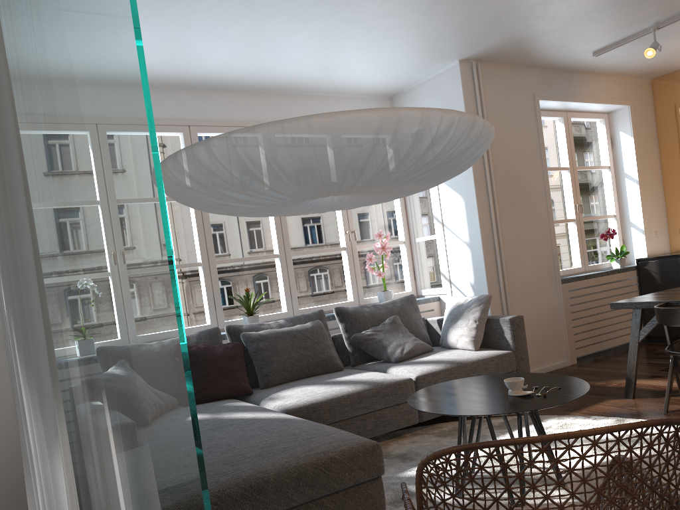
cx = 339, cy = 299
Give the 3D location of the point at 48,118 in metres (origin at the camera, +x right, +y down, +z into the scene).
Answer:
(-0.74, -0.46, 1.50)

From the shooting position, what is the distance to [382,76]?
16.7ft

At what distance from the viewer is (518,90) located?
5310 millimetres

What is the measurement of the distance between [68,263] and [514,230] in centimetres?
434

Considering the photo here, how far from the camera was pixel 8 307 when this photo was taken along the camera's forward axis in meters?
1.63

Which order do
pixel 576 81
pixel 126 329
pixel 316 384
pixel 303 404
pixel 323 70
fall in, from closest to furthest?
pixel 126 329 → pixel 303 404 → pixel 316 384 → pixel 323 70 → pixel 576 81

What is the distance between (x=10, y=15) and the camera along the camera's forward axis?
6.21ft

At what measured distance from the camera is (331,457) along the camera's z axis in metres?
2.38

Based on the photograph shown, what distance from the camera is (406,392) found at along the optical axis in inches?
149

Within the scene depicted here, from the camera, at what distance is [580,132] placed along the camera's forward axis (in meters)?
49.3

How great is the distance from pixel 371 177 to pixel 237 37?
2.31 m

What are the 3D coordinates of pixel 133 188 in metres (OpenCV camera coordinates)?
(-0.30, -0.16, 0.85)

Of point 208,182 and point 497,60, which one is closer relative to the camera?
point 208,182

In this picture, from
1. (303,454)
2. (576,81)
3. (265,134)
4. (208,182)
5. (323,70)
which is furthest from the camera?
(576,81)

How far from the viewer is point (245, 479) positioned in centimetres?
222

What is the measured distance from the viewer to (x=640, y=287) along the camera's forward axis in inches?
240

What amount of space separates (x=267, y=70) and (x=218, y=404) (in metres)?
2.63

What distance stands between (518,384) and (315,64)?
310cm

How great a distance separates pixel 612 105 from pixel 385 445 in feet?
14.7

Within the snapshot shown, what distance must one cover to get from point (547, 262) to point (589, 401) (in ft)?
5.39

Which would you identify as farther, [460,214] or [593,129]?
[593,129]

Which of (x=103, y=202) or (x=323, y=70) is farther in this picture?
(x=323, y=70)

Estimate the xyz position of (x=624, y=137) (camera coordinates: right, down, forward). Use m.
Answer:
(3.04, -1.72, 6.27)
